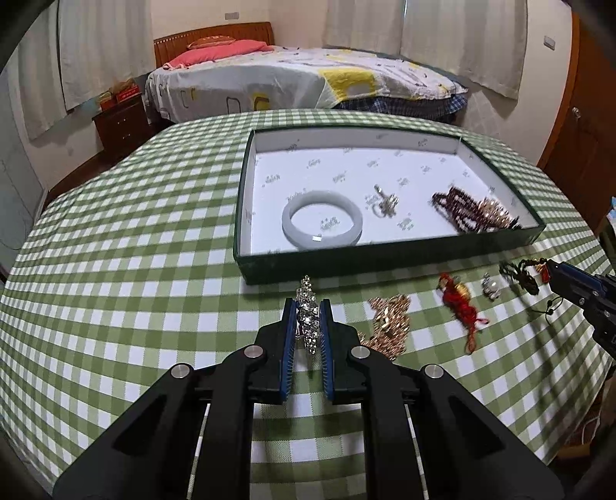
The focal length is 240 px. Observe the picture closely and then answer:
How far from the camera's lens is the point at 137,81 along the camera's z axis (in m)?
1.279

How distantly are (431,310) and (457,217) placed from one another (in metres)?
0.112

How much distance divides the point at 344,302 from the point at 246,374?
10.5 centimetres

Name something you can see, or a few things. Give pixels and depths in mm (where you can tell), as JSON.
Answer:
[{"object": "ring", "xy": [387, 202]}, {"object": "green tray", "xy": [385, 258], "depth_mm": 162}, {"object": "red knot charm", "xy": [460, 304], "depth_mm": 146}, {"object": "silver crystal bracelet", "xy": [308, 314]}, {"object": "white bangle", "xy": [322, 225]}, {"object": "checked desk", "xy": [116, 269], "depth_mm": 170}]

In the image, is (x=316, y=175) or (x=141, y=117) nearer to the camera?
(x=316, y=175)

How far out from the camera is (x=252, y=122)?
42.6 centimetres

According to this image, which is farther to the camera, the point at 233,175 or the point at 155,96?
the point at 155,96

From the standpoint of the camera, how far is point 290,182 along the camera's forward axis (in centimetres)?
24.9

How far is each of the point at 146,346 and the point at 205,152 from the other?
279mm

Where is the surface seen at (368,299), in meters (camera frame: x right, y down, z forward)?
(0.042, 0.036, 0.161)

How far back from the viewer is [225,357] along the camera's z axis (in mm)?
132

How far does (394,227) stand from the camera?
0.206 meters

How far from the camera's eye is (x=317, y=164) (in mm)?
273

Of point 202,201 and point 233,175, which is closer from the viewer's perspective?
point 202,201

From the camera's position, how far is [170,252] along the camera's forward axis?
18.6cm

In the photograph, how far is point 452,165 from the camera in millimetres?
296

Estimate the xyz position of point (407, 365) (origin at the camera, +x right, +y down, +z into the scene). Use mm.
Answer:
(63, 75, 129)

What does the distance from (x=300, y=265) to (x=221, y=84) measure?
0.900 m
